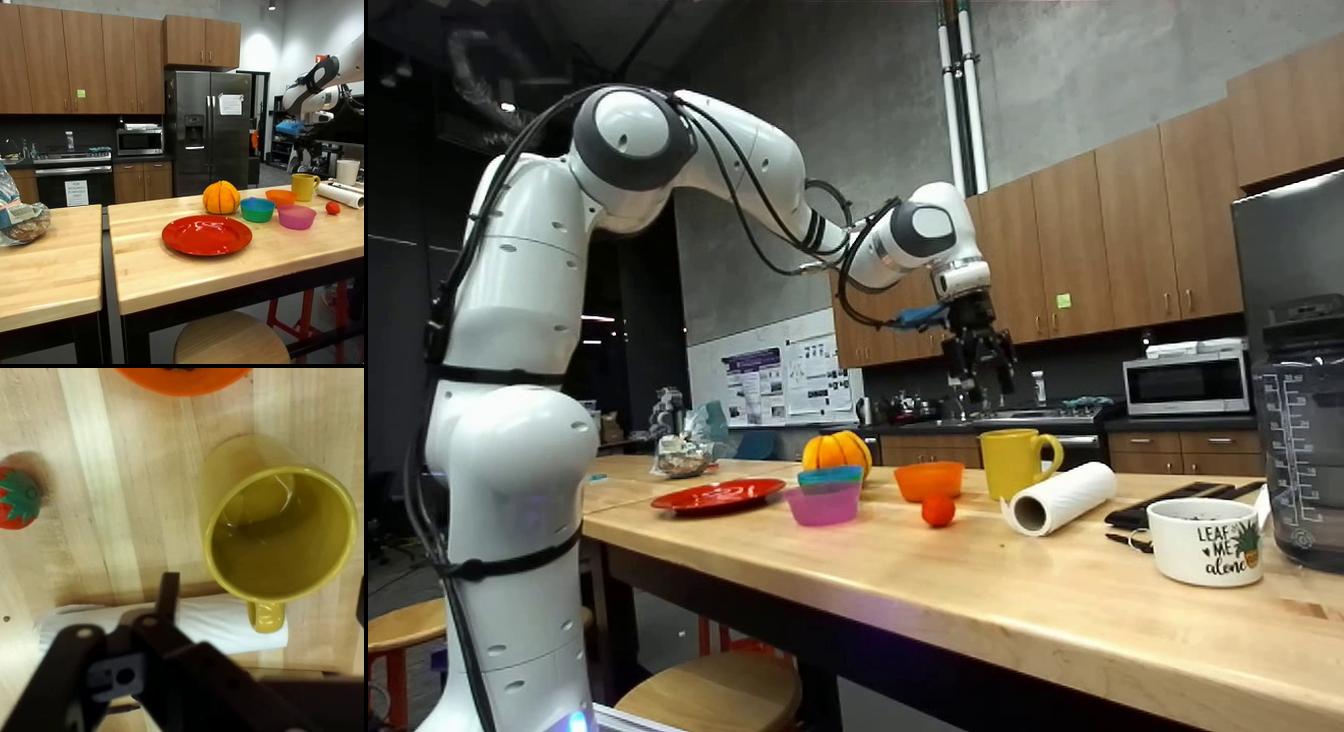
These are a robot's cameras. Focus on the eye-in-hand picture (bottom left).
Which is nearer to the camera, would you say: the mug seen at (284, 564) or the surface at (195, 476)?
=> The mug seen at (284, 564).
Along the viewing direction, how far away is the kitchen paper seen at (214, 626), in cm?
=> 32.1 cm.
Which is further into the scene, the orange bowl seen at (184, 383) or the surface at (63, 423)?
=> The surface at (63, 423).
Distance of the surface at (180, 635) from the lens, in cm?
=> 11.0 cm.
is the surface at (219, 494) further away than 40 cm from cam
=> No.
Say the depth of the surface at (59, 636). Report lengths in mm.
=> 110 mm.
